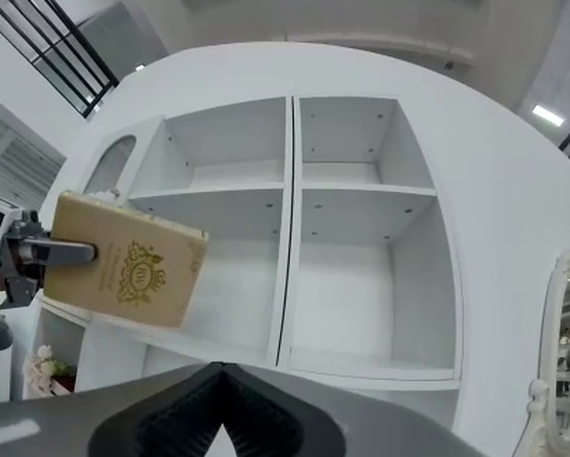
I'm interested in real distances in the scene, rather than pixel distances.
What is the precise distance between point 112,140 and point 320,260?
786 mm

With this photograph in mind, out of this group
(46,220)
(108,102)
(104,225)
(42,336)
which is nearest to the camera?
(104,225)

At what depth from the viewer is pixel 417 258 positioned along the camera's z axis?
1.391 feet

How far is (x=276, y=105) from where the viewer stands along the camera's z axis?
0.560m

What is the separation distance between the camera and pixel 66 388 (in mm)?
230

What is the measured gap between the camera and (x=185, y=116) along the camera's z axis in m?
0.564

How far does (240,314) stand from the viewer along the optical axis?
0.516 meters

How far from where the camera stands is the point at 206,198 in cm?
43.0

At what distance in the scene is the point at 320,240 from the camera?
1.882ft

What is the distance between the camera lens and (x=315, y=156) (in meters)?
0.698

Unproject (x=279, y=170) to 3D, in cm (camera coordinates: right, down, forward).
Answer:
(-1.5, -19.6, 72.0)

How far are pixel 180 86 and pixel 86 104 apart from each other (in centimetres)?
121.9

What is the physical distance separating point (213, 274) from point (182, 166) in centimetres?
41.3

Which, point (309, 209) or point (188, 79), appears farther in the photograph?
point (188, 79)

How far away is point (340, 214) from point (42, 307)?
2.689ft

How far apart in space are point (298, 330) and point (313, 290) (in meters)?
0.108

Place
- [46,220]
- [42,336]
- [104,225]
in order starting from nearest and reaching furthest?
[104,225] → [42,336] → [46,220]

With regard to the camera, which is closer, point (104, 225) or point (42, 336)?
point (104, 225)

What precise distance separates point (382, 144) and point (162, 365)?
925 mm

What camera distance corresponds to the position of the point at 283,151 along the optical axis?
707 millimetres

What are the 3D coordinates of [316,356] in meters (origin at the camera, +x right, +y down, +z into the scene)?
(0.089, 0.297, 0.450)

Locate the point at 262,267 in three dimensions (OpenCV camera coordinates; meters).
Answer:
(-0.059, 0.106, 0.572)

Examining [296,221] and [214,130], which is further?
[214,130]
